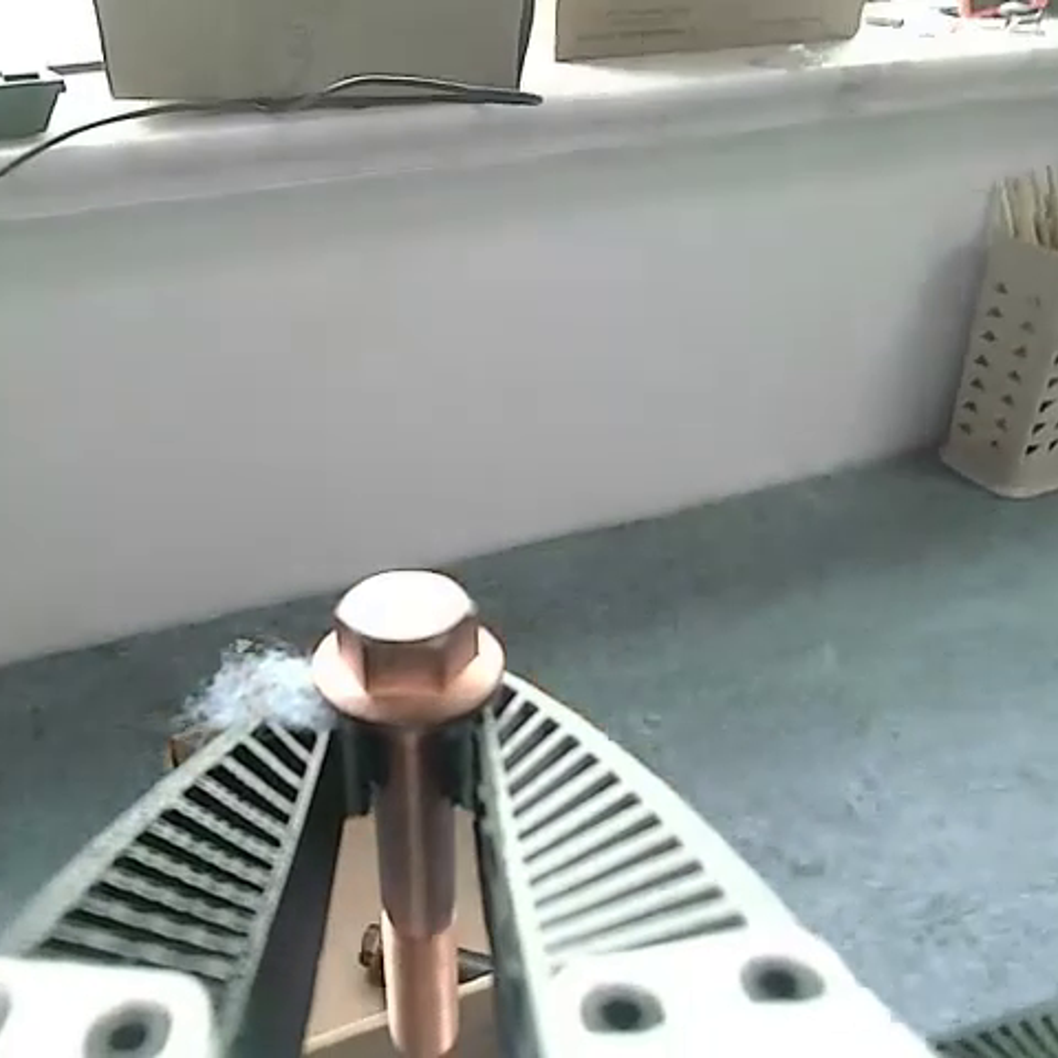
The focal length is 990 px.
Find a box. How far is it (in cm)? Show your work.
Location: (170, 49)
Edge pixels: (104, 50), (523, 50)
Size in pixels = 523 - 104 = 419 px
Actual size: about 18.1 cm
Distance = focal length * actual size / size in pixels = 990 * 18.1 / 419 = 42.8 cm
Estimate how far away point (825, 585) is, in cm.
58.1
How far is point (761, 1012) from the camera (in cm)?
7.2
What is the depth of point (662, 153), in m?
0.52
